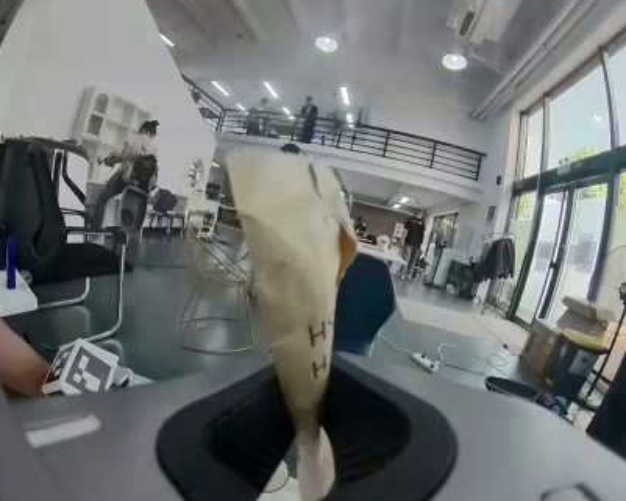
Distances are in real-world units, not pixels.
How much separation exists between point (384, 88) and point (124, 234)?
6.601 meters

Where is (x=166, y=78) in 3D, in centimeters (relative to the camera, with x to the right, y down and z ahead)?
(-231.0, -264.0, 277.9)

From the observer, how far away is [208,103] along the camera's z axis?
5.936m

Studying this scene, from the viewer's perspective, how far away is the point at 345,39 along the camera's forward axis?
188.40 inches

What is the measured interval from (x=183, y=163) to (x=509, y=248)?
6180 mm

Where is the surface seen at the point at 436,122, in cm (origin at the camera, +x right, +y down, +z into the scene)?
(322.3, -331.7, 518.9)

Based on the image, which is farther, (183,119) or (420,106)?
(420,106)

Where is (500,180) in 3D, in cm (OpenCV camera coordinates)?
(411.0, -149.7, 418.2)

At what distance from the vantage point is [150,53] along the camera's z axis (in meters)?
2.324

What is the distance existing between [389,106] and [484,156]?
284.7cm

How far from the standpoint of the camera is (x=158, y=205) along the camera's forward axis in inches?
134.87

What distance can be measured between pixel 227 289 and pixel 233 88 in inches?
263.32

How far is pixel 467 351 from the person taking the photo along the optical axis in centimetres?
208.2

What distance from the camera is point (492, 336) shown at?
259.9 centimetres

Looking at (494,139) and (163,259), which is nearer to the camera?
(163,259)

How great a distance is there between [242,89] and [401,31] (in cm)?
470.3

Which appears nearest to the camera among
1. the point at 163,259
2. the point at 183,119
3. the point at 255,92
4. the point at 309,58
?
the point at 163,259

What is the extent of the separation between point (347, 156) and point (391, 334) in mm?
4702

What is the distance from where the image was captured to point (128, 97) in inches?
90.58

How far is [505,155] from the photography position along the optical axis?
13.294 feet

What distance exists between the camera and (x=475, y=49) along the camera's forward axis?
3.262 meters

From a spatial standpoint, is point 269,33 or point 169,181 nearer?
point 169,181

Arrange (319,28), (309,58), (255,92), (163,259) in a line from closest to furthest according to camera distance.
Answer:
(163,259)
(319,28)
(309,58)
(255,92)
